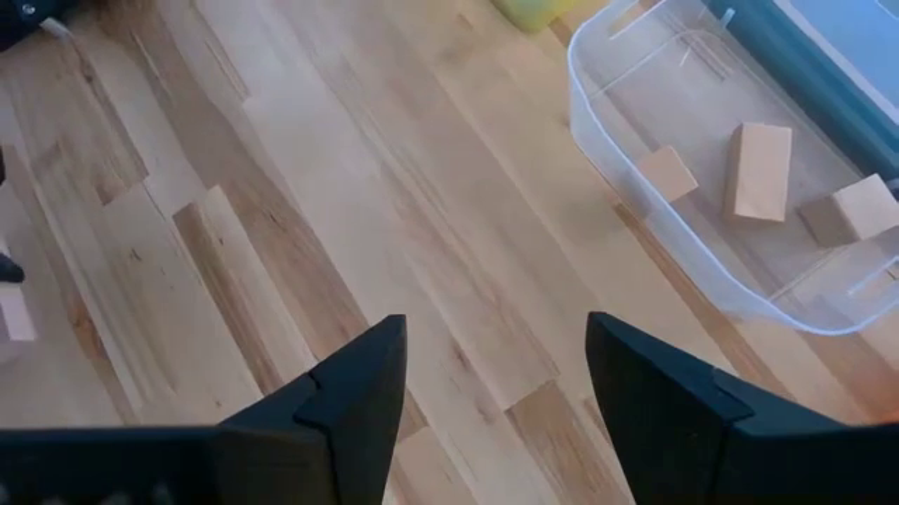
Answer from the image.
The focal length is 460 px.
<question>What's the biggest dimension of the plain tan cube at (760, 140) in millimeters?</question>
<answer>approx. 60 mm</answer>
<question>What distance is the plain tan cube at (760, 140) from the camera at in millimeters?</question>
<answer>approx. 282 mm</answer>
